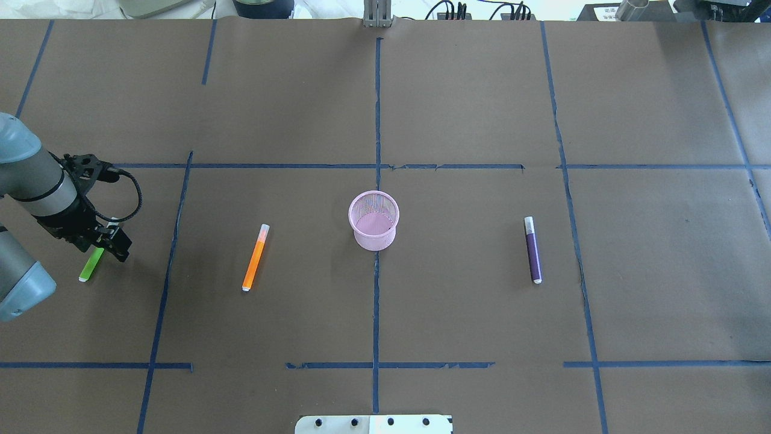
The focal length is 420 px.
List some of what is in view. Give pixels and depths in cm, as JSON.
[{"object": "purple highlighter pen", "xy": [533, 256], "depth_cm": 82.4}, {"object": "blue pot with lid", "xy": [254, 9], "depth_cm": 109.6}, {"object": "steel cup", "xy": [626, 11], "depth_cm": 108.0}, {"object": "aluminium frame post", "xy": [377, 13], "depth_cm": 98.9}]
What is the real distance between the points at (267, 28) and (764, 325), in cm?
122.4
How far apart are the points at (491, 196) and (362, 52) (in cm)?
46.7
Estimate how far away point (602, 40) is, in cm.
102.4
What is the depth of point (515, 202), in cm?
87.0
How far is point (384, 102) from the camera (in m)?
0.96
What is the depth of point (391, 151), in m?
0.91
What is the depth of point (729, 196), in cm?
88.2
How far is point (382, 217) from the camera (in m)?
0.85
